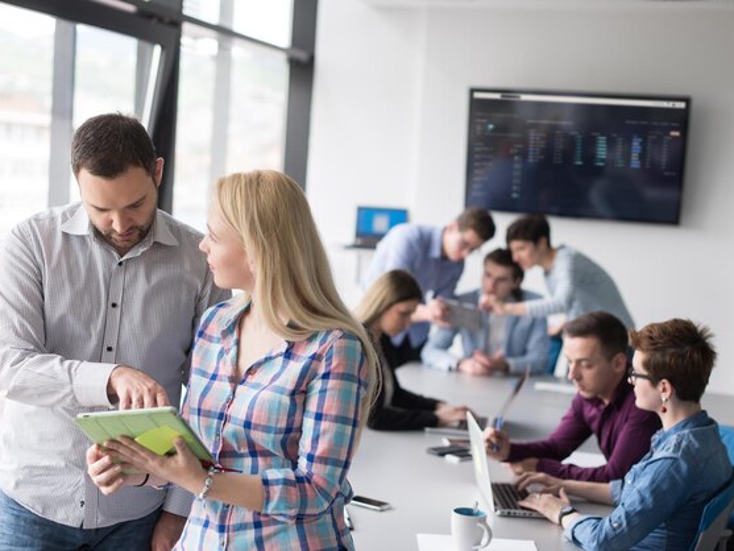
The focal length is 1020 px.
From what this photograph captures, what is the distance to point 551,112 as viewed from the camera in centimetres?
693

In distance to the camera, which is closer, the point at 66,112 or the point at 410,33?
the point at 66,112

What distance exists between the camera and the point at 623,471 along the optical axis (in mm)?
3146

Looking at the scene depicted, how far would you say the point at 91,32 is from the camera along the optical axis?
4.09 meters

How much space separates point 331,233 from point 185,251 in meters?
5.24

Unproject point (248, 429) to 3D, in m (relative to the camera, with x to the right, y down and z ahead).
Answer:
(-0.20, 0.26, 1.76)

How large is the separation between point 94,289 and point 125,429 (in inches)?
20.6

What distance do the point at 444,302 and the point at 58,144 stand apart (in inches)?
77.8

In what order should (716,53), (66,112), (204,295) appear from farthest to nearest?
(716,53) → (66,112) → (204,295)

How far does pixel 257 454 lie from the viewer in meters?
1.76

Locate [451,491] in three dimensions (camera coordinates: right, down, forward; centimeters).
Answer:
(25, 64, 302)

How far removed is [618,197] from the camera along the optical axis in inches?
273

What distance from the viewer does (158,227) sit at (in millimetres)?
2160

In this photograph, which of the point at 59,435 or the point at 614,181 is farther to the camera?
the point at 614,181

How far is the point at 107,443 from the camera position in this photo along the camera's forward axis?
5.61 feet

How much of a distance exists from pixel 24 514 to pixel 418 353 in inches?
132

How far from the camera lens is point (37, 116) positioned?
154 inches

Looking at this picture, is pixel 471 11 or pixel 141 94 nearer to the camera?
pixel 141 94

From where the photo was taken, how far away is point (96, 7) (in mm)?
3912

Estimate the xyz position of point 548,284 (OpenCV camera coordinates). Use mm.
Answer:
(950, 45, 5345)

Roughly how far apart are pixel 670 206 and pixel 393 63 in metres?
2.15

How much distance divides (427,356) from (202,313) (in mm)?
3065

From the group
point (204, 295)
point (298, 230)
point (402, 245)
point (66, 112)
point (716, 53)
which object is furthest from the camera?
point (716, 53)
